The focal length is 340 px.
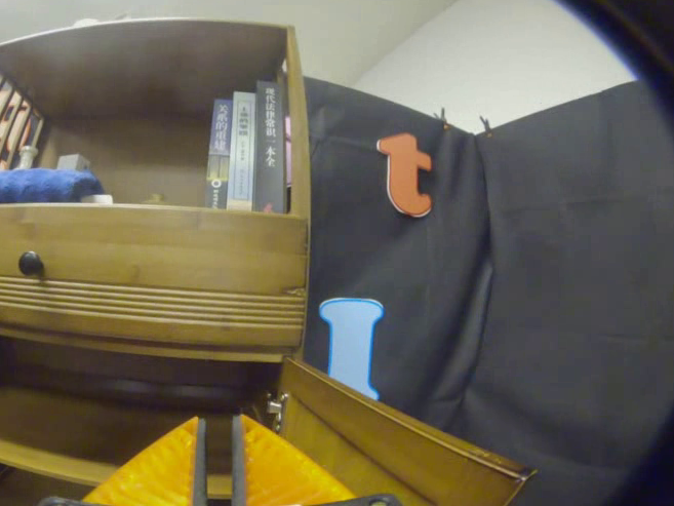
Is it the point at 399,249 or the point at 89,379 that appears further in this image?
the point at 399,249

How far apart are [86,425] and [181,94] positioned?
76.9 cm

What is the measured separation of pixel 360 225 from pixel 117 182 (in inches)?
23.47

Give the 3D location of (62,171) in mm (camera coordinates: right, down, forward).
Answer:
(-313, -125, 281)

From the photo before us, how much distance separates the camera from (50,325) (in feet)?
0.71

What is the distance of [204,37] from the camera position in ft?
1.41

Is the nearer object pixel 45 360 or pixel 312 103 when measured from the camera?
pixel 45 360

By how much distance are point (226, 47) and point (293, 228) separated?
43.1 centimetres

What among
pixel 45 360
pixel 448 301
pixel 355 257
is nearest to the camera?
pixel 45 360

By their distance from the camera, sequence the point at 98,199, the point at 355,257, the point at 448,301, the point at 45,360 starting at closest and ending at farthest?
the point at 98,199, the point at 45,360, the point at 355,257, the point at 448,301

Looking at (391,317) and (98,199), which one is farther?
(391,317)

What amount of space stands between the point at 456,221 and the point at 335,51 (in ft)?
6.25

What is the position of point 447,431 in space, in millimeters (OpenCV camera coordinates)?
(426, 620, 907)

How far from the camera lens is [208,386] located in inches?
22.48

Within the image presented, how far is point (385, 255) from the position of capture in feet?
2.86

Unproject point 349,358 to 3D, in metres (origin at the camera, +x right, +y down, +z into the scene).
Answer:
(0.043, 0.291, 0.786)

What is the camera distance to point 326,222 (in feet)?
2.68

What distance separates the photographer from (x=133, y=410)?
46.5 cm

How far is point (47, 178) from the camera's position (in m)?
0.26

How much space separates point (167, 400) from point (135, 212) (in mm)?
472

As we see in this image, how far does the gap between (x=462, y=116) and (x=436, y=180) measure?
0.63m

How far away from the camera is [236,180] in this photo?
17.54 inches

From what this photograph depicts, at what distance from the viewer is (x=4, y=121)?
0.39 meters
